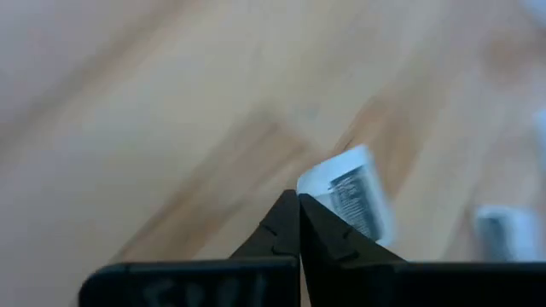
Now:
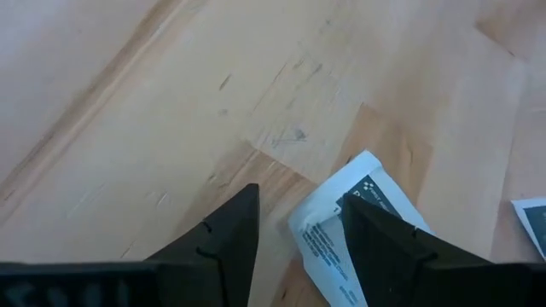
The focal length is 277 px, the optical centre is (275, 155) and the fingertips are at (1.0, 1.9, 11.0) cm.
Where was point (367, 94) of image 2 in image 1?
[378, 85]
